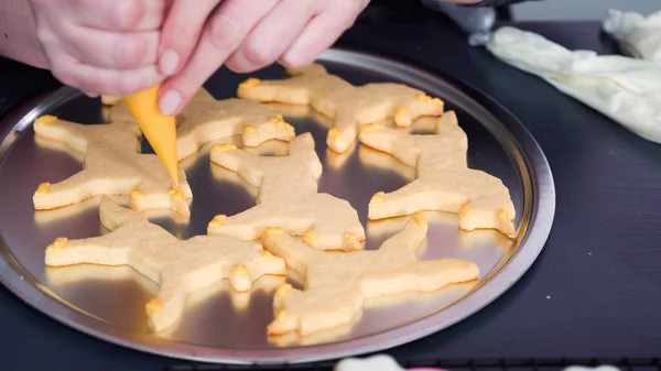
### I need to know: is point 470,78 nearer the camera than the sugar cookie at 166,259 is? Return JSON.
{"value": false}

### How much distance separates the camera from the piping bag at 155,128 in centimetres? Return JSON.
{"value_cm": 65.5}

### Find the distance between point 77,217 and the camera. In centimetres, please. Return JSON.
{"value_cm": 65.7}

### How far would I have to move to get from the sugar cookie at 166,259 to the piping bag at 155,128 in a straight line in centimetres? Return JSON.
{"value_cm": 7.2}

